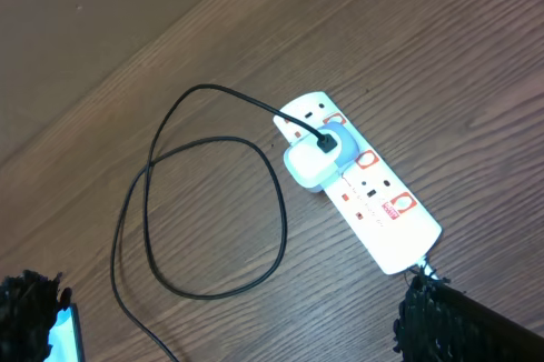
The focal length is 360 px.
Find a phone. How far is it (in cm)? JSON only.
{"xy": [63, 335], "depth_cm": 46.5}
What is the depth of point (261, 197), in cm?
42.0
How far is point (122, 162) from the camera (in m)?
0.52
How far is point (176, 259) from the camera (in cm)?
44.1
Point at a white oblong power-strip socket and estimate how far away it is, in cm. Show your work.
Pixel: (395, 227)
Opposite edges: (331, 199), (382, 159)
Span in pixels = √((382 - 331)² + (199 - 159)²) = 65 px
Physical span ≈ 6.4 cm
Distance from the camera = focal length · physical span / span in pixels = 360 · 6.4 / 65 = 35.4 cm
